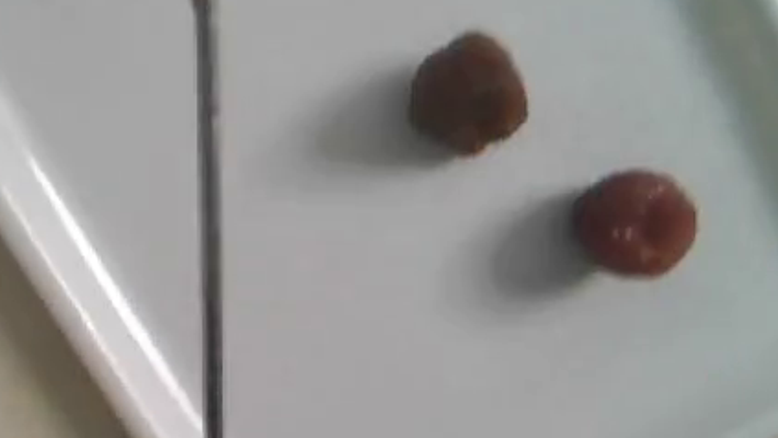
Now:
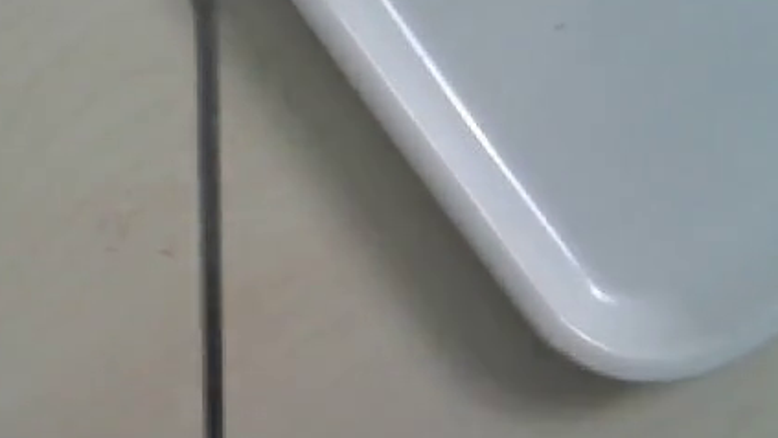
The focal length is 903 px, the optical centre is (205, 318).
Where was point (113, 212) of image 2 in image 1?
out of view
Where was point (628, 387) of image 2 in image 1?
out of view
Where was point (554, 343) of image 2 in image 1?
out of view
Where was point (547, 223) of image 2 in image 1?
out of view
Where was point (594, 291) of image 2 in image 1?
out of view
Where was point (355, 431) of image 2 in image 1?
out of view
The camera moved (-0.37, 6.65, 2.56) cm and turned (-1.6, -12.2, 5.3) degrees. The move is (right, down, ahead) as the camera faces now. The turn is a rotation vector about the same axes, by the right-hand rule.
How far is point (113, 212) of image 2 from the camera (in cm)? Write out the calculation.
In image 1: out of view, so can't triangulate
Estimated depth ≈ 22.0 cm
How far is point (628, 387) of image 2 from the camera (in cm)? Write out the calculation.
In image 1: out of view, so can't triangulate
Estimated depth ≈ 21.2 cm
